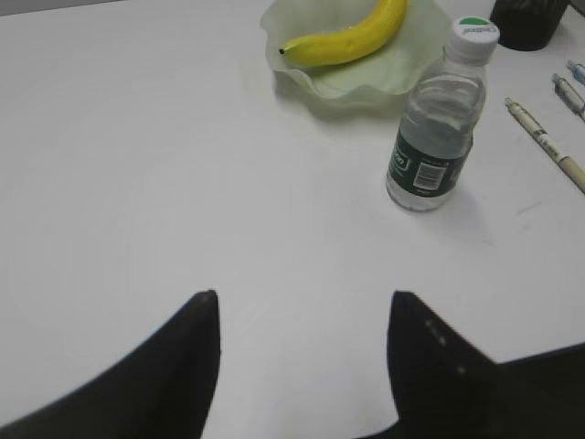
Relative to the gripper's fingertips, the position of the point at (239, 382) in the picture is lower.
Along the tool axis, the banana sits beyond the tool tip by 44.2 cm.
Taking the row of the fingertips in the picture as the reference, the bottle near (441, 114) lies above it.
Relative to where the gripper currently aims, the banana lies 5.9 cm right and 5.6 cm up.
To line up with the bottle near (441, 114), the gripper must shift right.
